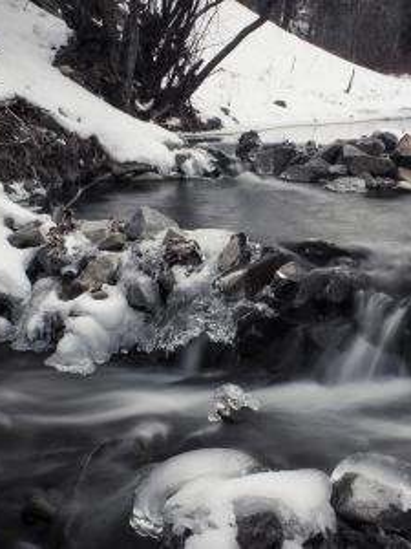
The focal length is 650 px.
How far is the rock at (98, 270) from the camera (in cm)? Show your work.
Endpoints: (76, 277), (118, 276)
Physical span: about 28.1 cm
Span in the image = sqrt((118 - 76)^2 + (277 - 276)^2) = 42 px
Depth = focal length * physical span / span in the image = 650 * 28.1 / 42 = 434.9 cm
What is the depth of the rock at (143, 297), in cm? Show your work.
Endpoints: (144, 275), (144, 312)
Physical span: about 23.9 cm
Span in the image = 312 - 275 = 37 px
Depth = focal length * physical span / span in the image = 650 * 23.9 / 37 = 419.9 cm
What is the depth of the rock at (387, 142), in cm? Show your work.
Endpoints: (375, 131), (394, 150)
Physical span: about 35.1 cm
Span in the image = sqrt((394 - 375)^2 + (150 - 131)^2) = 27 px
Depth = focal length * physical span / span in the image = 650 * 35.1 / 27 = 845.0 cm
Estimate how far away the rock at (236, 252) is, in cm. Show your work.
Endpoints: (245, 234), (220, 273)
Physical span: about 31.8 cm
Span in the image = sqrt((245 - 220)^2 + (273 - 234)^2) = 46 px
Depth = focal length * physical span / span in the image = 650 * 31.8 / 46 = 449.3 cm
